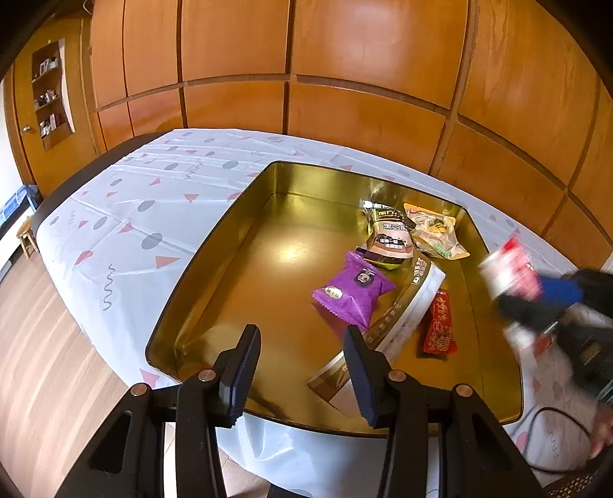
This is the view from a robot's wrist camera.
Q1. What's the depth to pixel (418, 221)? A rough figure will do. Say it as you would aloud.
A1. two hundred sixty-five millimetres

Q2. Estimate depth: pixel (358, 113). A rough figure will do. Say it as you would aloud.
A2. four hundred forty-four millimetres

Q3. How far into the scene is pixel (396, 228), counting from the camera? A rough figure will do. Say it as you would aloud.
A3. two hundred forty millimetres

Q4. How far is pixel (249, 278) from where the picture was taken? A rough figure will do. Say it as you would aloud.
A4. two hundred twenty-seven millimetres

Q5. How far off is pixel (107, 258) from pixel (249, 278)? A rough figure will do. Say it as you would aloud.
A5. two hundred nine millimetres

